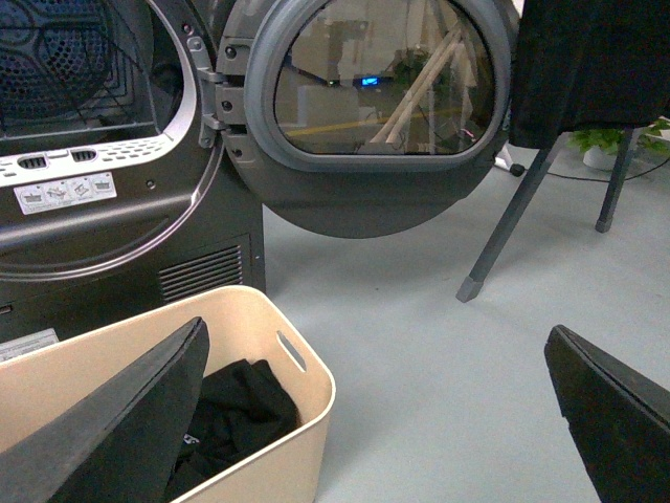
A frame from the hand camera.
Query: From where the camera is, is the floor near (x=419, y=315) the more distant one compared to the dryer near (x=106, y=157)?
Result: yes
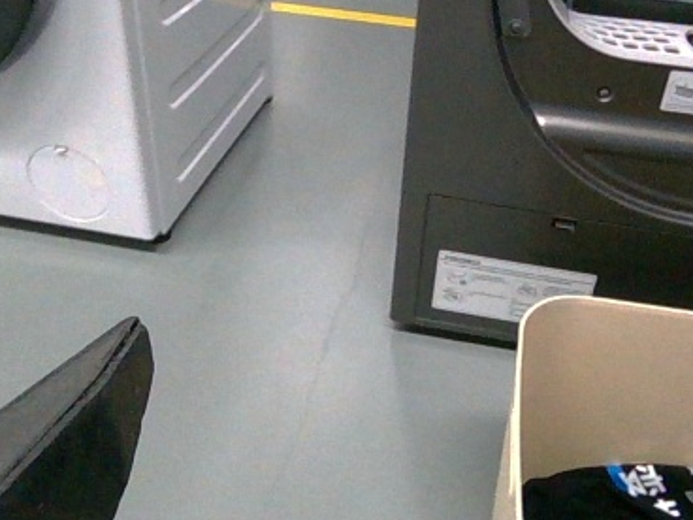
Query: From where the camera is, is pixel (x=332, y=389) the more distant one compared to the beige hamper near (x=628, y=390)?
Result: yes
